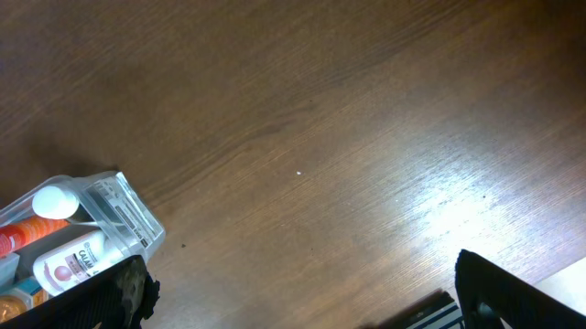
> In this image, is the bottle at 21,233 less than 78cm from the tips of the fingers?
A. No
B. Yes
B.
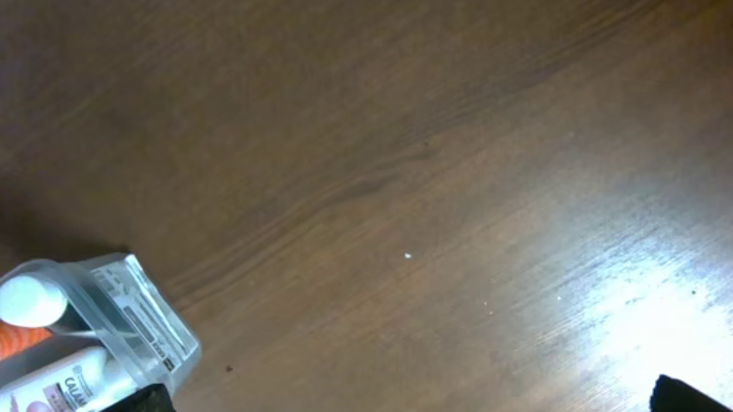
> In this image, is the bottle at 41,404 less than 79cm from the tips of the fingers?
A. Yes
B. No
A.
